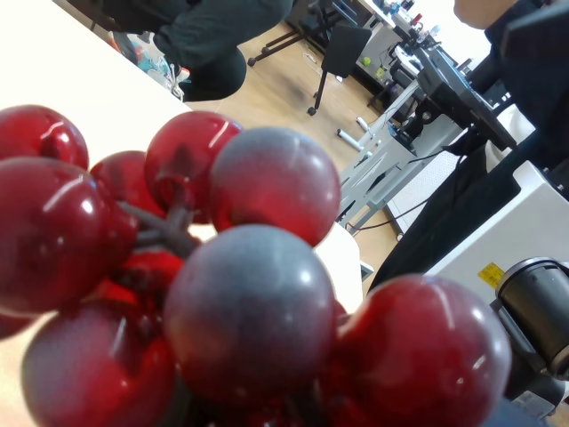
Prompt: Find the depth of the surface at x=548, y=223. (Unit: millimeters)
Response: About 810 mm.

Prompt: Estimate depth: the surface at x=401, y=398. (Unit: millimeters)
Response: About 69 mm.

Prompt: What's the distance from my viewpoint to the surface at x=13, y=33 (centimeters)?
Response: About 54.3 cm.

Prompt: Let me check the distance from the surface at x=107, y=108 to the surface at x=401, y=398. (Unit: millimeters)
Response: About 550 mm.

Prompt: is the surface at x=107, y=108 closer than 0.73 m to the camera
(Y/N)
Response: Y.

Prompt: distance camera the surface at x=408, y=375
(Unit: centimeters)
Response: About 6.9 cm.

